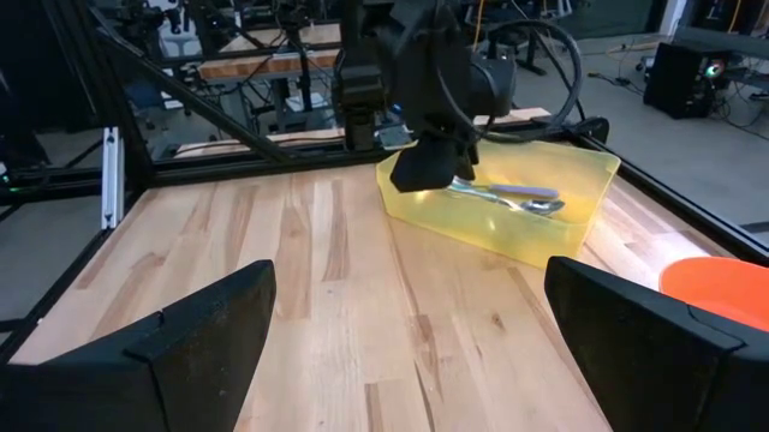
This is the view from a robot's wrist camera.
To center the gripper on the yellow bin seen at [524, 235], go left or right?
right
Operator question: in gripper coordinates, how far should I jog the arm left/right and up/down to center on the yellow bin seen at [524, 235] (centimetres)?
right: 13.4, down: 10.7
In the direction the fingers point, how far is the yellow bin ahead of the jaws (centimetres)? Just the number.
27.7
